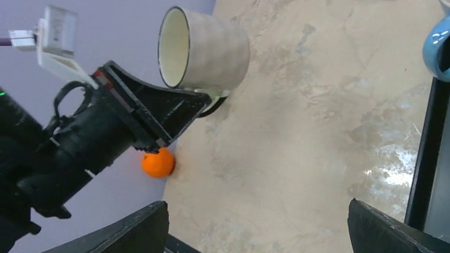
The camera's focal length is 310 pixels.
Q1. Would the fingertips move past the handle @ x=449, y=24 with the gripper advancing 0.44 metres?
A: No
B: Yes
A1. B

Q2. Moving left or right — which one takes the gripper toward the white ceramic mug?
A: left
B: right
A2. A

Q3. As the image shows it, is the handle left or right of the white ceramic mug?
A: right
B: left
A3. A

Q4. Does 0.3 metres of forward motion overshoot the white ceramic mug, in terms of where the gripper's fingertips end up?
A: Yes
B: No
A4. A

